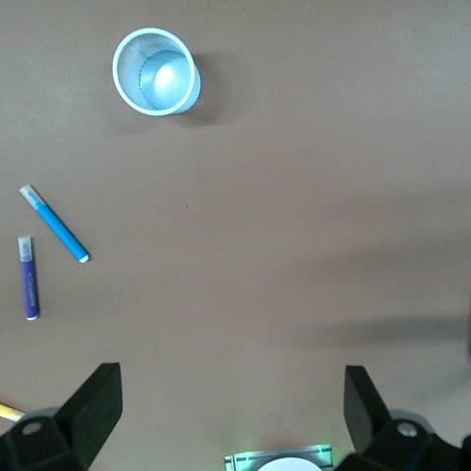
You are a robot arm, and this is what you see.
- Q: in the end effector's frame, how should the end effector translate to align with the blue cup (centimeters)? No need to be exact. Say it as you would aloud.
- Left by twelve centimetres, then up by twenty-four centimetres
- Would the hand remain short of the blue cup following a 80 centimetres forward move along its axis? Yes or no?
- No
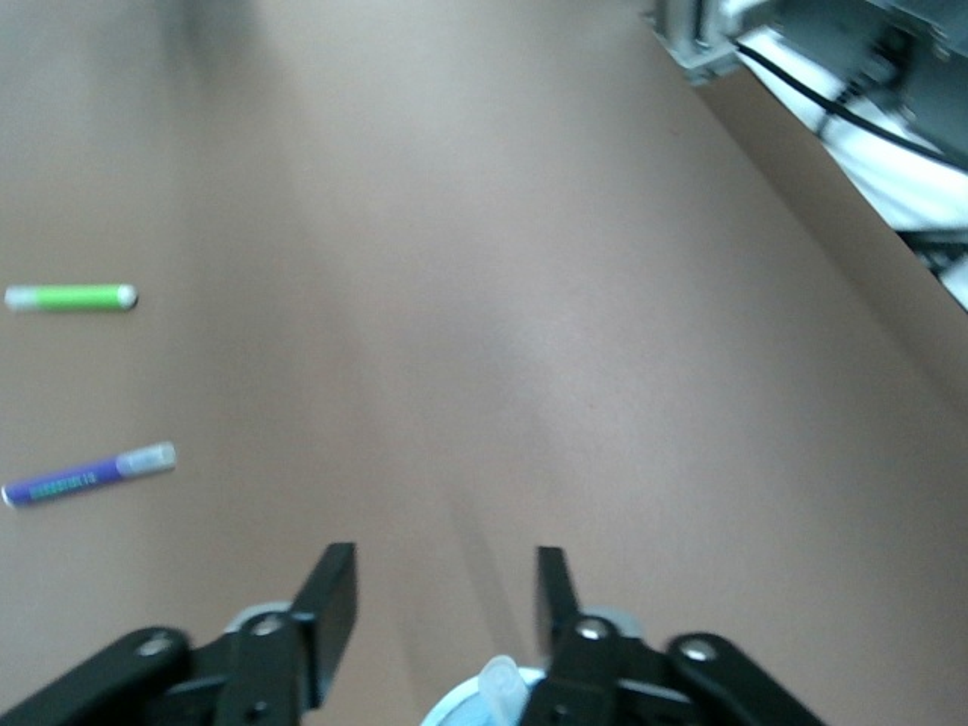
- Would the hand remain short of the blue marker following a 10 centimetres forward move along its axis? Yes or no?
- Yes
